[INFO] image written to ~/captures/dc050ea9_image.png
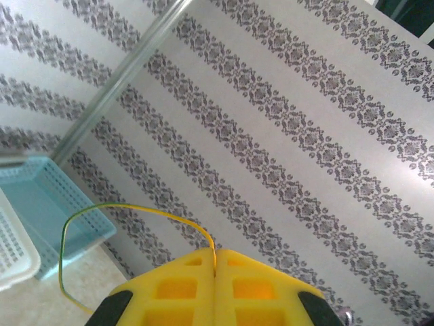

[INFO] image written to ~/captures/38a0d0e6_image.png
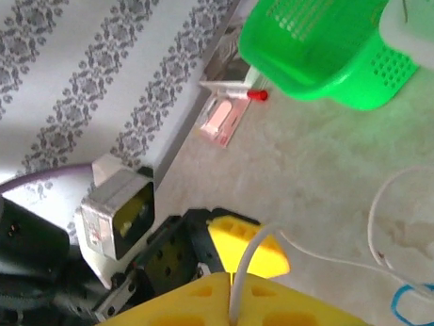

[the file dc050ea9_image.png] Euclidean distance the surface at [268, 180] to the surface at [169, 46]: 0.49 meters
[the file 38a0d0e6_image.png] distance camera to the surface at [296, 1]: 0.51 meters
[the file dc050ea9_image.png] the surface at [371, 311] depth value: 0.63 meters
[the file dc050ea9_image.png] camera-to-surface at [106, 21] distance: 0.66 meters
